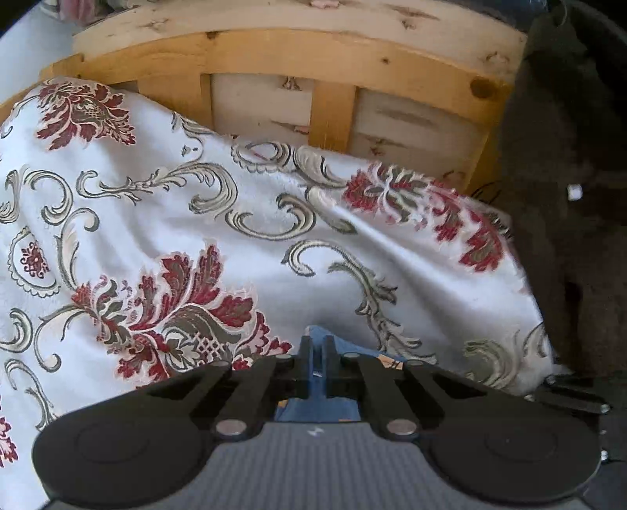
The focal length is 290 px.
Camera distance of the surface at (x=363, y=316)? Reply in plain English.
Roughly 7.5 in from the viewpoint.
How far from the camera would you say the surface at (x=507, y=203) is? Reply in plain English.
The camera is 7.3 in from the surface at (x=507, y=203).
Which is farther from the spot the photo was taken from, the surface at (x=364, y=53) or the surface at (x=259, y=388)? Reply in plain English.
Looks like the surface at (x=364, y=53).
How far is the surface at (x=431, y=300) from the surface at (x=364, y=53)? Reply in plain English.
Approximately 9.4 in.
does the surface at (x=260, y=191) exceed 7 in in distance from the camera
Yes
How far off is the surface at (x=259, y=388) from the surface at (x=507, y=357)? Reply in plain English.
It comes to 6.4 in.
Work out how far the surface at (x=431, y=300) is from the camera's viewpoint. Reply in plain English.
6.9 in.
